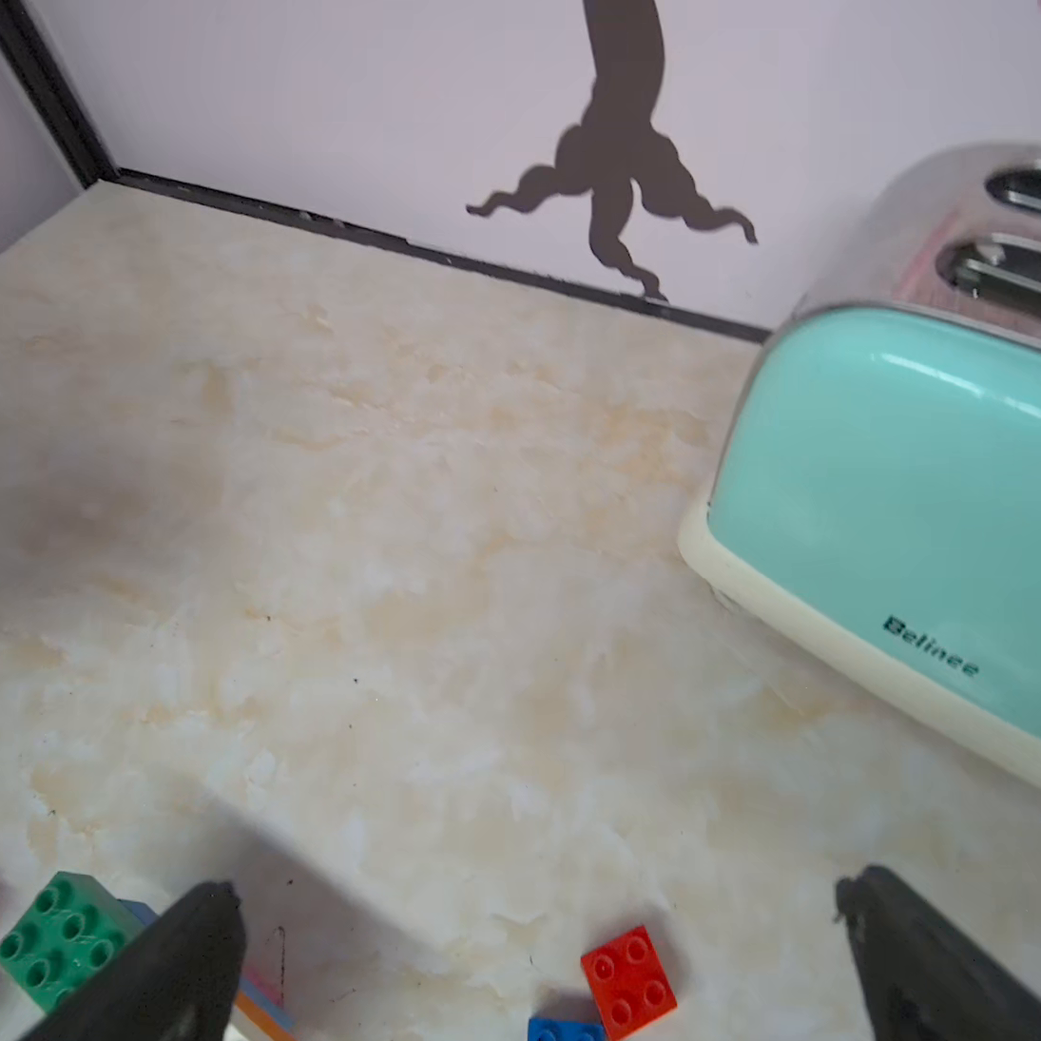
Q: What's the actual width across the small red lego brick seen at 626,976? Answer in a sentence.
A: I'd estimate 3.2 cm.
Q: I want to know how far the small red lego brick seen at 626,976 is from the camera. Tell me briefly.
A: Close to 28.6 cm.
